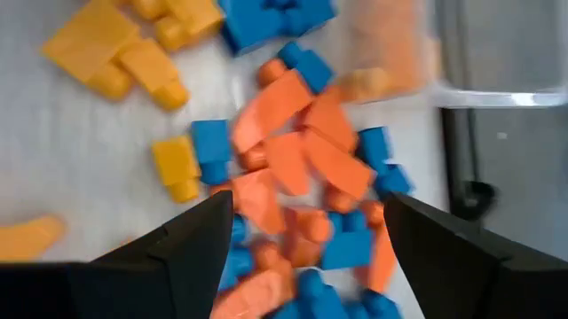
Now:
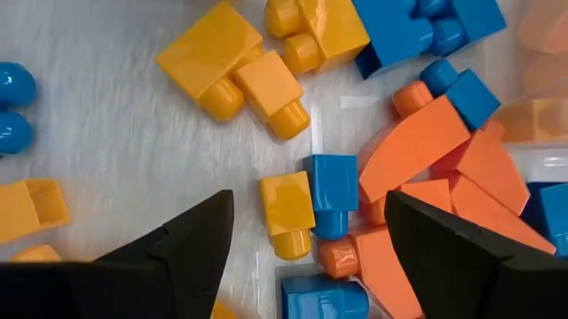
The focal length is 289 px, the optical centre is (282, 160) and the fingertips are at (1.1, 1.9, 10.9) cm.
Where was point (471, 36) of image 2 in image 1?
[312, 22]
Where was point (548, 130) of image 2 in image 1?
[365, 92]
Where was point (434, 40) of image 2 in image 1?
[285, 25]
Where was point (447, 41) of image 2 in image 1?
[295, 25]
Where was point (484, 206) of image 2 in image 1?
[327, 149]
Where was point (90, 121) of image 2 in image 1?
out of view
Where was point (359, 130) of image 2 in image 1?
[234, 98]
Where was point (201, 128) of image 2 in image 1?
[97, 107]
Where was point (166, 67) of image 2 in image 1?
[52, 57]
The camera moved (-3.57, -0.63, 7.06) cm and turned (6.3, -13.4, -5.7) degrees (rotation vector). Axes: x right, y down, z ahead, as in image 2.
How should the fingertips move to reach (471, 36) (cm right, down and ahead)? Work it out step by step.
Match in image 1: (312, 22)
Lens distortion: small
Corrected for the turn = (312, 22) rotated by (-6.3, 13.4, 5.7) degrees = (393, 60)
Parallax in x = 393 − 471 = -78 px
Pixels from centre = 393 − 282 = 111 px
Depth = (focal length × move right − pixels from centre × move ahead) ÷ parallax = (289 × (-3.57) − 111 × 7.06) ÷ (-78) = (-1031.73 − 783.66) ÷ (-78) = -1815.39 ÷ (-78) = 23.3 cm
Right of the camera ≈ 15.5 cm
Down from the camera ≈ -10.1 cm
Offset = (right, down, depth) − fingertips = (15.5, -10.1, 23.3) − (1.1, 1.9, 10.9) = (14.4, -12.0, 12.4) cm
If I closed now, would that point be between the fingertips? no
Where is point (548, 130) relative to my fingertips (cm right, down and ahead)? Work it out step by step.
Match in image 1: (365, 92)
Lens distortion: small
Corrected for the turn = (365, 92) rotated by (-6.3, 13.4, 5.7) degrees = (448, 132)
Parallax in x = 448 − 548 = -100 px
Pixels from centre = 448 − 282 = 166 px
Depth = (focal length × move right − pixels from centre × move ahead) ÷ parallax = (289 × (-3.57) − 166 × 7.06) ÷ (-100) = (-1031.73 − 1171.96) ÷ (-100) = -2203.69 ÷ (-100) = 22.0 cm
Right of the camera ≈ 20.5 cm
Down from the camera ≈ -2.3 cm
Offset = (right, down, depth) − fingertips = (20.5, -2.3, 22.0) − (1.1, 1.9, 10.9) = (19.4, -4.2, 11.1) cm
If I closed now, would that point be between the fingertips? no
